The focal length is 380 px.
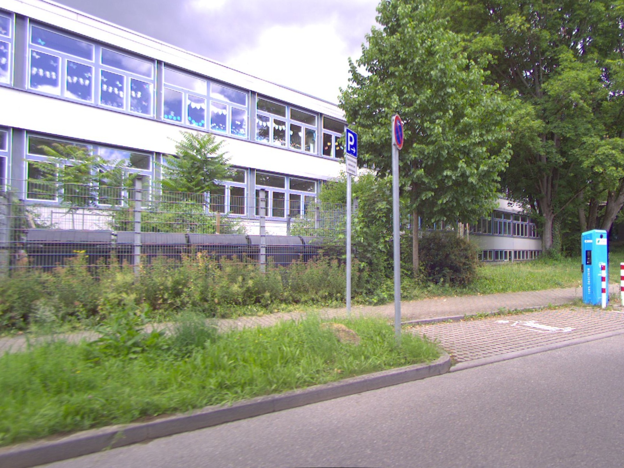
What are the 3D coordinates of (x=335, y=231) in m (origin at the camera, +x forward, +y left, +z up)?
(10.80, -0.68, 0.07)

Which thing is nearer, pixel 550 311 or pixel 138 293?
pixel 138 293

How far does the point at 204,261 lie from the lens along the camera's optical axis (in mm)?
7266

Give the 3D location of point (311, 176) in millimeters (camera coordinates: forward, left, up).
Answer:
(22812, 34, 3252)

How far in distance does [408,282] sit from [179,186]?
8.18 m

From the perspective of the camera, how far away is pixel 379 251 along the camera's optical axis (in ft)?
34.0

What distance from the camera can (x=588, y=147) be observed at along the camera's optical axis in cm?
1603

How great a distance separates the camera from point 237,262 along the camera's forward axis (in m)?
7.78

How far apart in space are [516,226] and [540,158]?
2409 centimetres

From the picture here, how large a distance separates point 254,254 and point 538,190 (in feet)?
61.5

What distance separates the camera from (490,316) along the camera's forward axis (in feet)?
24.5

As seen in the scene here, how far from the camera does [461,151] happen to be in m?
8.48

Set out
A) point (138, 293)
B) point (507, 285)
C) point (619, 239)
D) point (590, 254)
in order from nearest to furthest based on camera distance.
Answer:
1. point (138, 293)
2. point (590, 254)
3. point (507, 285)
4. point (619, 239)

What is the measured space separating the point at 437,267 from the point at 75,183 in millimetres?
10738

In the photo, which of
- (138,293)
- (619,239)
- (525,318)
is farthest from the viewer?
(619,239)

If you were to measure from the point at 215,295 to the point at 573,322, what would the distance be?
6.53 m

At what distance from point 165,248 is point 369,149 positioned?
560 centimetres

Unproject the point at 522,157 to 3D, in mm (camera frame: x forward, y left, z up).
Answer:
(20303, -11487, 4005)

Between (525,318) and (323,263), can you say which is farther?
(323,263)

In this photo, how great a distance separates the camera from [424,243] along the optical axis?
11065 mm

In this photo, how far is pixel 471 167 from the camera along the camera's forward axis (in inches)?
323

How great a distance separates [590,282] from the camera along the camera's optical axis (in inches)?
345
